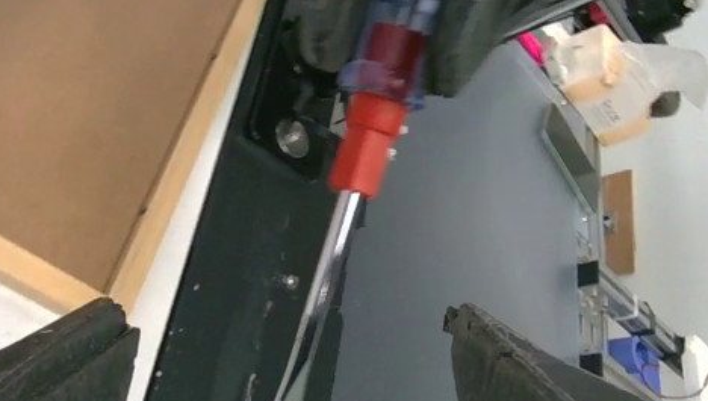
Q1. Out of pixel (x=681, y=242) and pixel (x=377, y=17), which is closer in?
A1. Pixel (x=377, y=17).

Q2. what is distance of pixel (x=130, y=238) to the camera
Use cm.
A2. ~35.1 cm.

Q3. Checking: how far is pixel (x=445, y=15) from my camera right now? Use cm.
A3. ~13.4 cm.

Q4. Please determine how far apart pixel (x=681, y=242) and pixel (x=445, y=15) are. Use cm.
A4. ~246.3 cm.

